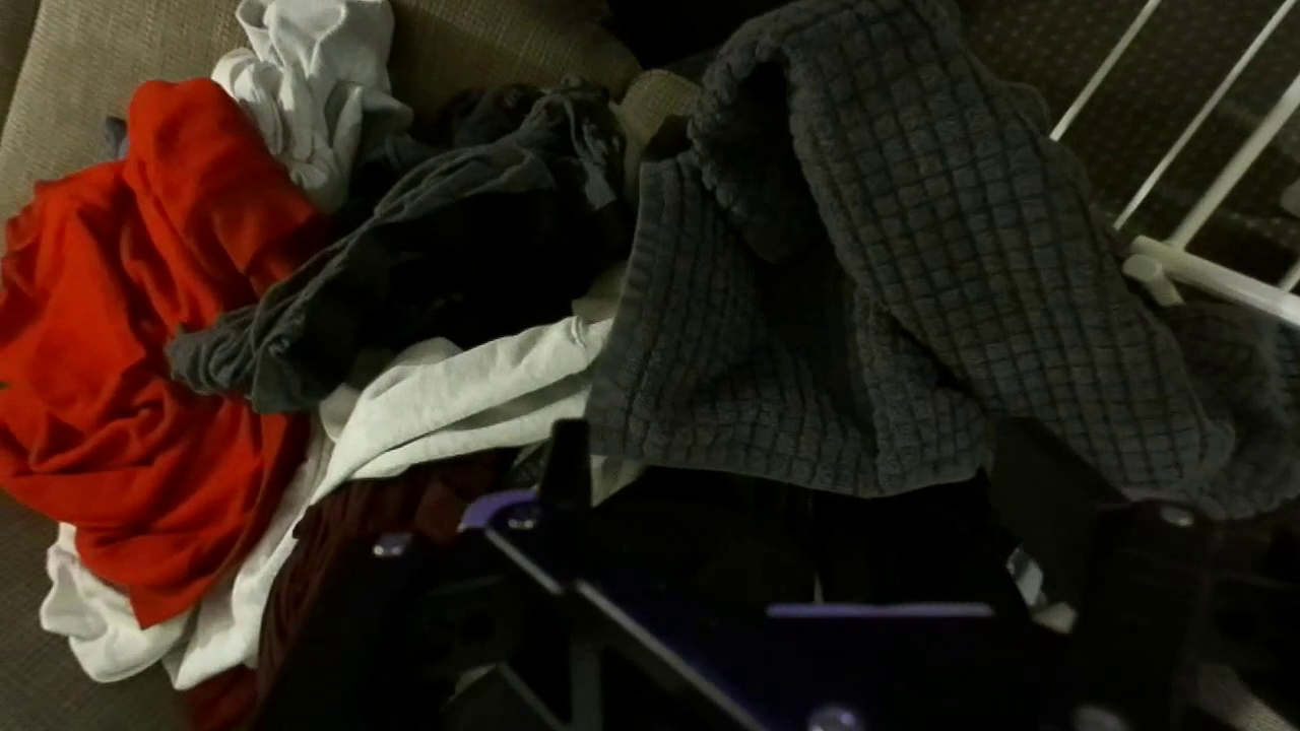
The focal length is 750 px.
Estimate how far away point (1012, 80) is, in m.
1.037
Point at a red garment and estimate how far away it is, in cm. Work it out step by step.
Position in the image: (155, 240)
Endpoints: (130, 599), (176, 84)
Apparent size = sqrt((176 - 130)^2 + (599 - 84)^2) = 517 px
True size ≈ 36.3 cm
Distance from the camera = focal length * true size / apparent size = 750 * 36.3 / 517 = 52.7 cm
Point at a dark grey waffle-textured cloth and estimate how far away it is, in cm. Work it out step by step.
Position in the image: (882, 301)
Endpoints: (941, 482), (966, 48)
Apparent size = sqrt((966 - 941)^2 + (482 - 48)^2) = 435 px
True size ≈ 22.6 cm
Distance from the camera = focal length * true size / apparent size = 750 * 22.6 / 435 = 39.0 cm
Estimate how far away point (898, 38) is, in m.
0.361
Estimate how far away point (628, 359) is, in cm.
40.9
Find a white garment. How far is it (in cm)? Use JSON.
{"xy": [305, 82], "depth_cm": 59.4}
